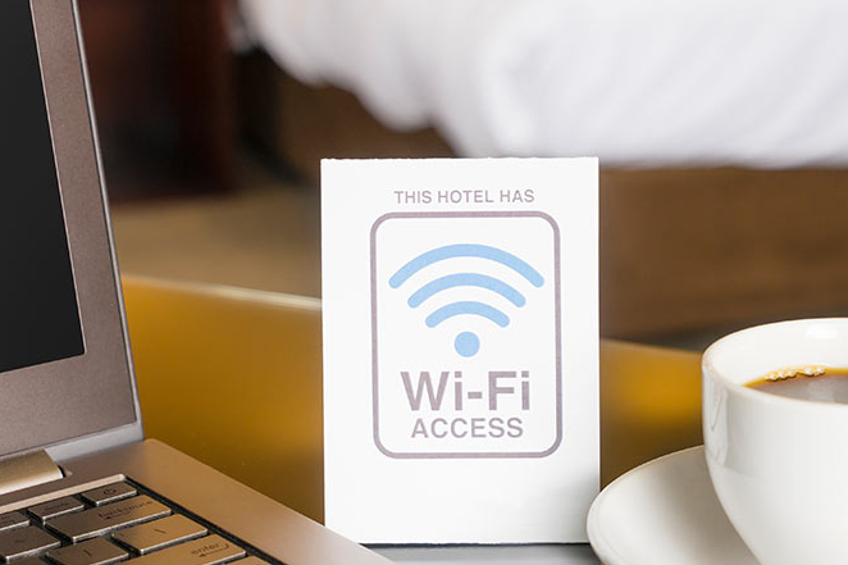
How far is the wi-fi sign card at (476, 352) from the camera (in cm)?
61.5
